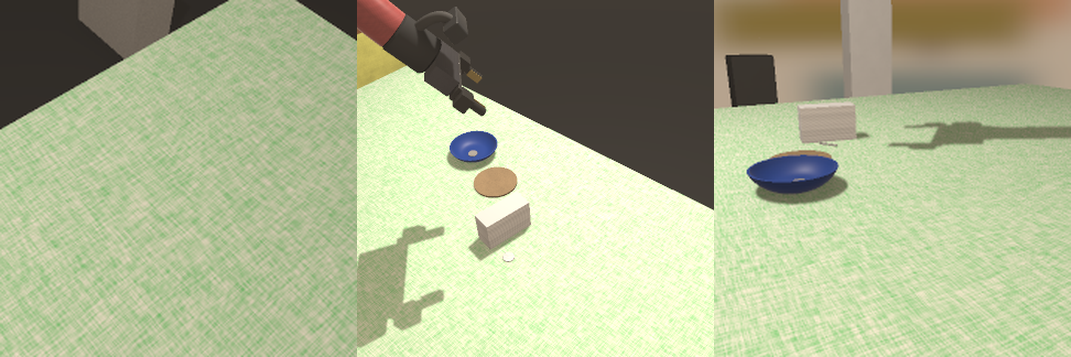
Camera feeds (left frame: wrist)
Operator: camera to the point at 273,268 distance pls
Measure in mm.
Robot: 405 millimeters
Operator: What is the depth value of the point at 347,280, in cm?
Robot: 41.0 centimeters
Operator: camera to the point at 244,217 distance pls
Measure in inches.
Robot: 16.8 inches
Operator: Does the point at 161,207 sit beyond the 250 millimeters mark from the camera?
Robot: Yes
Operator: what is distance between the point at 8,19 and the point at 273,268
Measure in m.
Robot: 1.630 meters
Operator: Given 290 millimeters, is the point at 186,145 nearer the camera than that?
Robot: No
